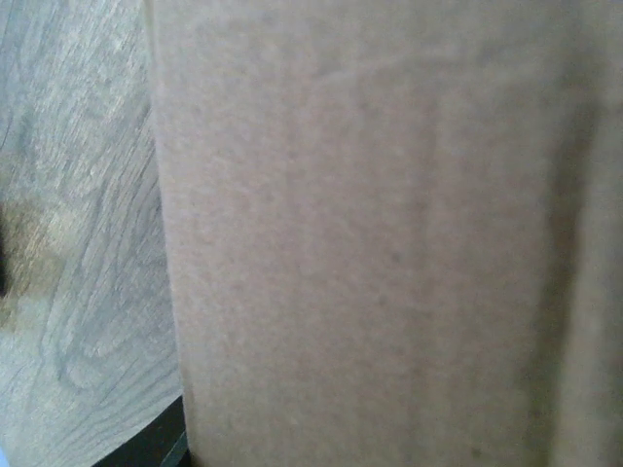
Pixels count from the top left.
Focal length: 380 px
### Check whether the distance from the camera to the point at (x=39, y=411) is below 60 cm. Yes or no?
Yes

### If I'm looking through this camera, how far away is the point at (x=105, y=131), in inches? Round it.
8 in

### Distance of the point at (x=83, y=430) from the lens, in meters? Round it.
0.30 m

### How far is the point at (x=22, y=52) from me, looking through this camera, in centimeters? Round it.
24 cm

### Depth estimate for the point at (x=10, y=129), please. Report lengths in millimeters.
272 mm

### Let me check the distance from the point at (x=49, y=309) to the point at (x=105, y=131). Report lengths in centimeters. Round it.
17 cm

